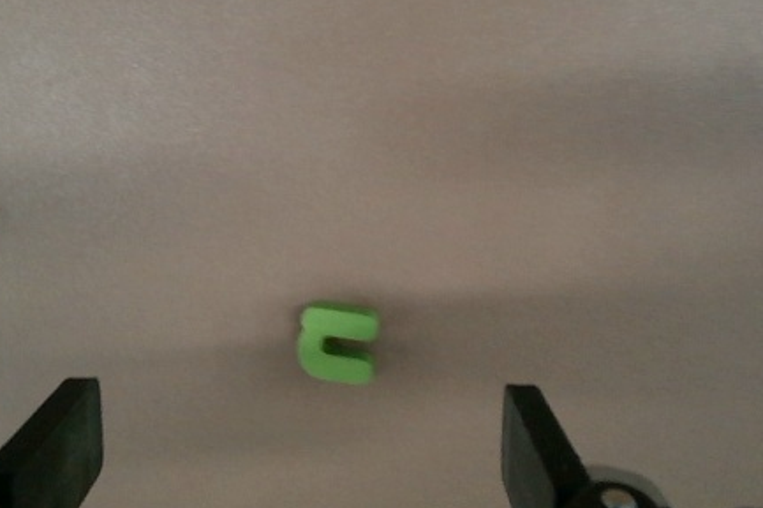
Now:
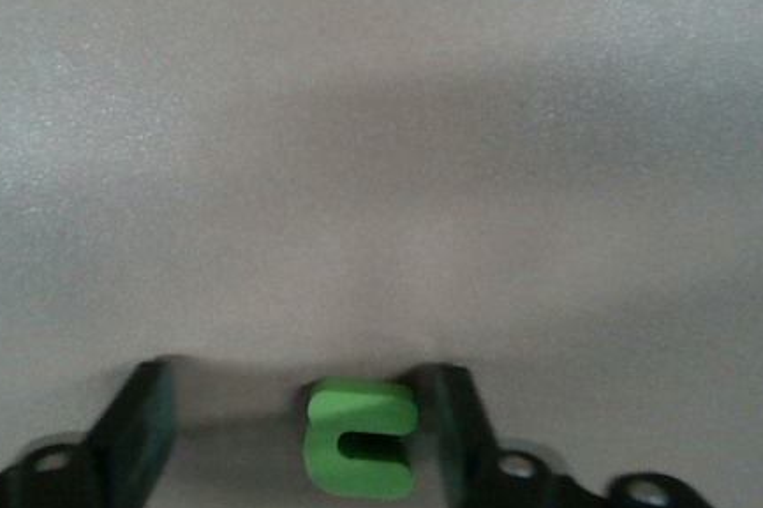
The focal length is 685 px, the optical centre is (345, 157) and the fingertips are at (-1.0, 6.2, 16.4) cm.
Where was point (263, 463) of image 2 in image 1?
[270, 352]
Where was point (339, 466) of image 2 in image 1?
[321, 359]
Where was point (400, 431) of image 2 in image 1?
[366, 338]
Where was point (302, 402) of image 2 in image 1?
[297, 314]
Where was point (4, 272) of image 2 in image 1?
[103, 218]
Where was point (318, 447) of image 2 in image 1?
[307, 345]
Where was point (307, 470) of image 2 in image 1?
[299, 359]
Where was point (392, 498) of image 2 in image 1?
[355, 383]
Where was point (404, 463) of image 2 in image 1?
[366, 360]
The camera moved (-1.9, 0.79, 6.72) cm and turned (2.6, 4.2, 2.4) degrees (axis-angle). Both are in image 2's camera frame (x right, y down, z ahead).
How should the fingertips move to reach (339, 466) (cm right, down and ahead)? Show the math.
Match in image 1: (321, 359)
Lens distortion: small
Corrected for the turn = (321, 359) rotated by (-2.6, -4.2, -2.4) degrees = (279, 396)
Disparity in y = 396 - 466 = -70 px
Pixels from centre = 396 - 157 = 239 px
Depth = (focal length * move down - pixels from centre * move ahead) / disparity = (685 * 0.79 - 239 * 6.72) / (-70) = (541.15 - 1606.08) / (-70) = -1064.93 / (-70) = 15.2 cm
Right of the camera = (x - centre x) * depth / focal length = (339 - 345) * 15.2 / 685 = -0.1 cm
Down from the camera = (y - centre y) * depth / focal length = (466 - 157) * 15.2 / 685 = 6.9 cm
From the fingertips = (right, down, depth) - fingertips = (-0.1, 6.9, 15.2) - (-1.0, 6.2, 16.4) = (0.9, 0.7, -1.2) cm
Between the fingers? yes
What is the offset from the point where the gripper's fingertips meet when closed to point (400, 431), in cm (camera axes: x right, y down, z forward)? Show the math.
Match in image 1: (366, 338)
Lens distortion: small
Corrected for the turn = (366, 338) rotated by (-2.6, -4.2, -2.4) degrees = (324, 372)
Disparity in x = 324 - 400 = -76 px
Pixels from centre = 324 - 345 = -21 px
Depth = (focal length * move right - pixels from centre * move ahead) / disparity = (685 * (-1.9) - (-21) * 6.72) / (-76) = (-1301.5 - (-141.12)) / (-76) = -1160.38 / (-76) = 15.3 cm
Right of the camera = (x - centre x) * depth / focal length = (400 - 345) * 15.3 / 685 = 1.2 cm
Down from the camera = (y - centre y) * depth / focal length = (431 - 157) * 15.3 / 685 = 6.1 cm
From the fingertips = (right, down, depth) - fingertips = (1.2, 6.1, 15.3) - (-1.0, 6.2, 16.4) = (2.2, -0.1, -1.1) cm
Between the fingers? maybe
